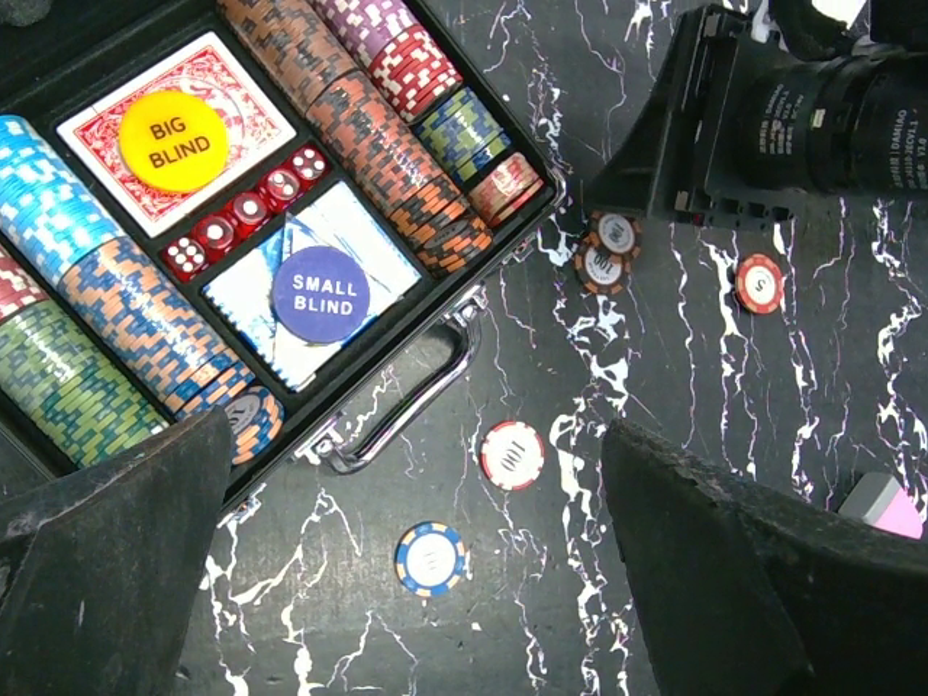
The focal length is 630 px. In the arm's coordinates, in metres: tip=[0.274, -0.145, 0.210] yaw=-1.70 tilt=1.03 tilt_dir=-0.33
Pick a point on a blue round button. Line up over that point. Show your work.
Blue round button: at (318, 297)
Where the gripper would land: (307, 429)
Offset right in the picture ≈ 0.004 m
Offset up in the picture ≈ 0.063 m
Picture right, in the arm's axes = (cos(yaw), sin(yaw)) = (cos(-1.70), sin(-1.70)) = (-0.129, -0.992)
Picture up, in the arm's axes = (-sin(yaw), cos(yaw)) = (0.992, -0.129)
Move = offset right × picture right + offset up × picture up = 0.004 × (-0.129, -0.992) + 0.063 × (0.992, -0.129) = (0.062, -0.012) m
Goal = tip + move = (0.274, -0.145) + (0.062, -0.012) = (0.336, -0.157) m
Length of the move = √(0.062² + (-0.012)²) = 0.063 m
Lined up already (within 0.02 m)? 0.063 ≥ 0.02, so no
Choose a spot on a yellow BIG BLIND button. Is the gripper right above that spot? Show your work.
Yellow BIG BLIND button: at (173, 131)
Where the gripper would land: (307, 429)
Offset right in the picture ≈ -0.066 m
Offset up in the picture ≈ 0.138 m
Picture right, in the arm's axes = (cos(yaw), sin(yaw)) = (cos(-1.70), sin(-1.70)) = (-0.129, -0.992)
Picture up, in the arm's axes = (-sin(yaw), cos(yaw)) = (0.992, -0.129)
Move = offset right × picture right + offset up × picture up = -0.066 × (-0.129, -0.992) + 0.138 × (0.992, -0.129) = (0.145, 0.048) m
Goal = tip + move = (0.274, -0.145) + (0.145, 0.048) = (0.419, -0.097) m
Length of the move = √(0.145² + 0.048²) = 0.153 m
Lined up (within 0.02 m)? 0.153 ≥ 0.02, so no
